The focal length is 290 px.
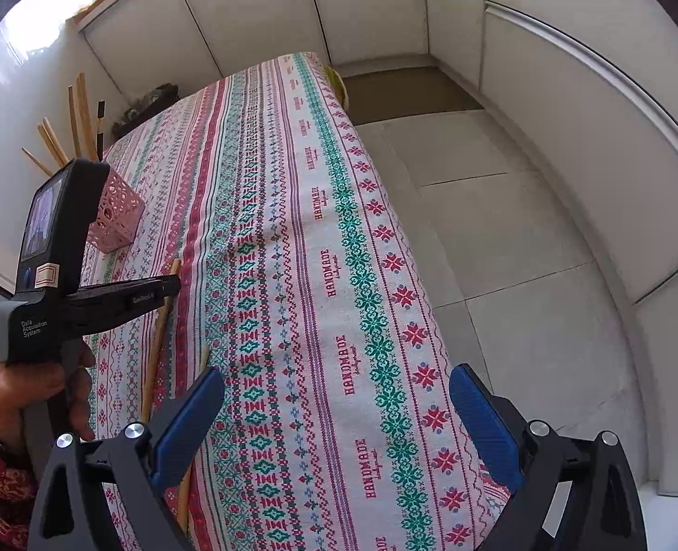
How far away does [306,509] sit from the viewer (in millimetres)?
139

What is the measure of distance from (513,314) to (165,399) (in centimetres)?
55.6

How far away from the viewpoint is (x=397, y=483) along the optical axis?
0.14 meters

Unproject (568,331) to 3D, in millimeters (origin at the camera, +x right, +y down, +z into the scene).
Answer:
(457, 103, 433)

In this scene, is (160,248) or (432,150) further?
(432,150)

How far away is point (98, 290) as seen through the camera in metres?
0.13

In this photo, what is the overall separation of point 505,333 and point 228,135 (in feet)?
1.85

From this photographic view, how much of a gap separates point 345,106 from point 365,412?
2.206ft

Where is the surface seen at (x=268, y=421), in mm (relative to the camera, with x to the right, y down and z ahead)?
(-48, 97, 172)

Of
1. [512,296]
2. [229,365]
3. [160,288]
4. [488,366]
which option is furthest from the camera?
[512,296]

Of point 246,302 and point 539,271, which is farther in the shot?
point 539,271

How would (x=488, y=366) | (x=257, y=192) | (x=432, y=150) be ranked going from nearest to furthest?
(x=257, y=192)
(x=488, y=366)
(x=432, y=150)

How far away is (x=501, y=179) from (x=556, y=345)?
1.389ft

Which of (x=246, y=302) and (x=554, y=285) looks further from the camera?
(x=554, y=285)

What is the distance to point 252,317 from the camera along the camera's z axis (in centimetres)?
21.4

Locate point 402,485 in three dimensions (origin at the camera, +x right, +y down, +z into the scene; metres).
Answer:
(0.039, 0.126, 0.137)

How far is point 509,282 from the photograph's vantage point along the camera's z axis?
503 millimetres

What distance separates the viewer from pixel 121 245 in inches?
11.62

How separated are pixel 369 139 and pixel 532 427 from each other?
820mm

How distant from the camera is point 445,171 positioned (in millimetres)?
657

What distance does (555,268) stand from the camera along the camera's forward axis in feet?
1.61

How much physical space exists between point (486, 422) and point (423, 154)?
743mm

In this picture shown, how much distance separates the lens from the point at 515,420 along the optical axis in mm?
68
